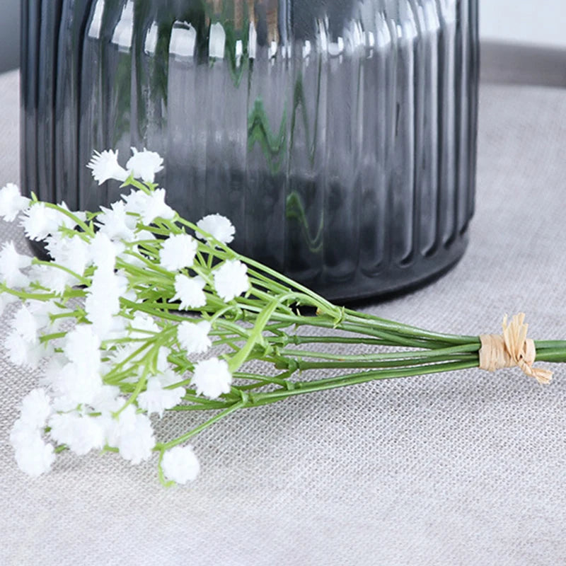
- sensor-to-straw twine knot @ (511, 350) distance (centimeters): 51.6
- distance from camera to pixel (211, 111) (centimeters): 53.9
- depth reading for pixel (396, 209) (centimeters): 56.9
